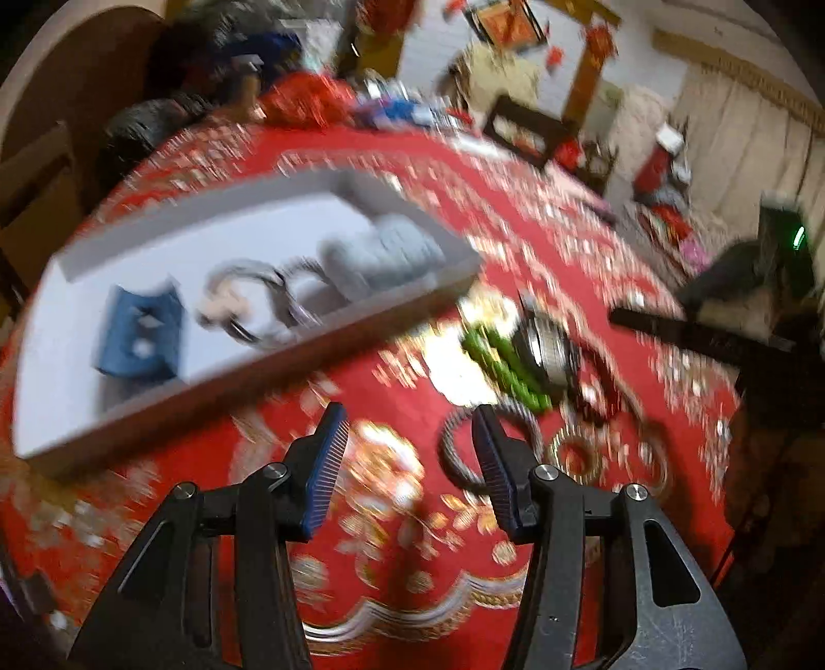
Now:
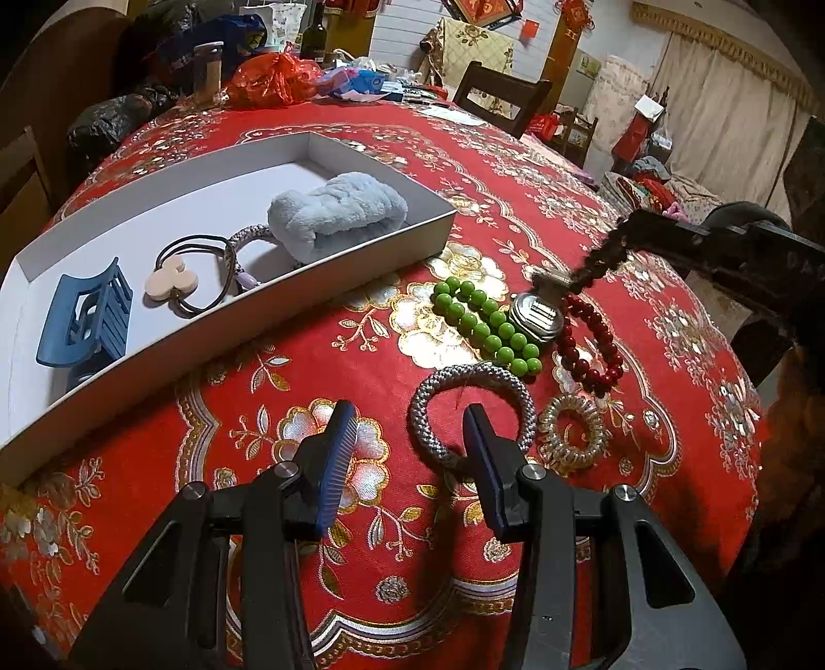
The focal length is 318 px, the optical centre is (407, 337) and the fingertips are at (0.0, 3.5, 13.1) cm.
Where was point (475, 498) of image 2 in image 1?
[489, 511]
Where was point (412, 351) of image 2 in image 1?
[442, 385]
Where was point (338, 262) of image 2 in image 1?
[382, 304]
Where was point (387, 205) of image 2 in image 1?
[427, 255]
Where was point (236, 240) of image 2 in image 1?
[286, 272]
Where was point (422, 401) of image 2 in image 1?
[451, 430]
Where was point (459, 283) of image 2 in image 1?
[483, 323]
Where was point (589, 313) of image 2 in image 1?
[597, 355]
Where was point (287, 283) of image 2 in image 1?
[339, 322]
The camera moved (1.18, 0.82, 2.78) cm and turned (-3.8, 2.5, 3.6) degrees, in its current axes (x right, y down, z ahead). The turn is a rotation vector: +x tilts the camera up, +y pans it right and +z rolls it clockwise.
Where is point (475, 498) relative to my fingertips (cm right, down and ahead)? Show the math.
In image 1: (489, 511)
Lens distortion: too large to triangulate
Estimated depth ≈ 11.8 cm
Right of the camera ≈ 2.8 cm
Down from the camera ≈ 6.7 cm
From the fingertips = (right, down, depth) − fingertips = (2.8, 6.7, 11.8) − (0.0, 3.5, 13.1) = (2.8, 3.2, -1.3) cm
Would closing now pinch that exact spot? no
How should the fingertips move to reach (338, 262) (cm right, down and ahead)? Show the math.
In image 1: (382, 304)
Lens distortion: too large to triangulate
Estimated depth ≈ 14.9 cm
Right of the camera ≈ -3.4 cm
Down from the camera ≈ -3.7 cm
From the fingertips = (right, down, depth) − fingertips = (-3.4, -3.7, 14.9) − (0.0, 3.5, 13.1) = (-3.4, -7.2, 1.8) cm
Would closing now pinch that exact spot? no
